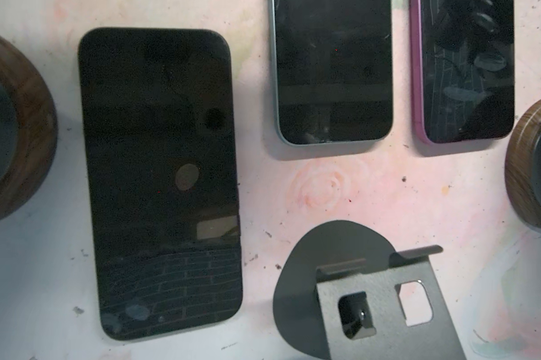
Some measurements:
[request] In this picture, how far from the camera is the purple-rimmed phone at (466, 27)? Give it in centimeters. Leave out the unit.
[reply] 18.7
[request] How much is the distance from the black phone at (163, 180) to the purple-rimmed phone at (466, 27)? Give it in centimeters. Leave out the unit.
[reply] 19.8
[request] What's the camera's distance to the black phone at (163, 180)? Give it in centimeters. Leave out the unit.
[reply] 15.6
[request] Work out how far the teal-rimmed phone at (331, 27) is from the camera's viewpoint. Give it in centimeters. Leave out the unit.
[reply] 16.9
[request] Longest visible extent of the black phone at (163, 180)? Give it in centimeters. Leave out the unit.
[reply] 14.8
